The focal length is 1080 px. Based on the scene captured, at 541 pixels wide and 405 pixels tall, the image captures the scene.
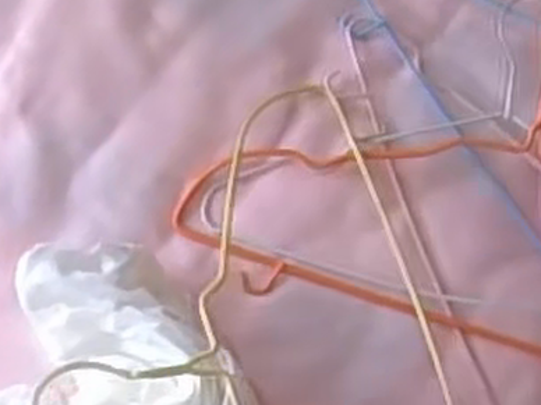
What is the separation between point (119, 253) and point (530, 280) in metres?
0.274

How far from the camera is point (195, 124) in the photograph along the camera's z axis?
0.757m

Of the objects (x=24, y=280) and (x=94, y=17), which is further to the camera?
(x=94, y=17)

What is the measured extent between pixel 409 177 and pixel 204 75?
6.18 inches

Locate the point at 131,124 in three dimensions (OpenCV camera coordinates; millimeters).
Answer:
(-93, -52, 761)

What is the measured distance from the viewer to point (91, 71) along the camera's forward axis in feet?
2.522

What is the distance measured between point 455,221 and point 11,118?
1.016 feet

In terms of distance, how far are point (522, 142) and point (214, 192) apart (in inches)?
8.48

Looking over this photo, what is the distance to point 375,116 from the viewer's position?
0.760 meters

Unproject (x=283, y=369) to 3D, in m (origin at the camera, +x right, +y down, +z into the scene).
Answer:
(0.009, 0.114, 0.735)

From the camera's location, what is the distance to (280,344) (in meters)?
0.738

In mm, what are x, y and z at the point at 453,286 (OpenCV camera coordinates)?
(126, 57, 735)

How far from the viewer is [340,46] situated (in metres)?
0.772

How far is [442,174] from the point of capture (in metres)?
0.750

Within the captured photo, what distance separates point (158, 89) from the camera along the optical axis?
76.5 centimetres

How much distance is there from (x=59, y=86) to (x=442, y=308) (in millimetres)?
302

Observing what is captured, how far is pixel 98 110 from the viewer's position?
2.513 feet

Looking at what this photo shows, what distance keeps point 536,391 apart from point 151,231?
0.941ft

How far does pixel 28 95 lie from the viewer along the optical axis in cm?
77.0
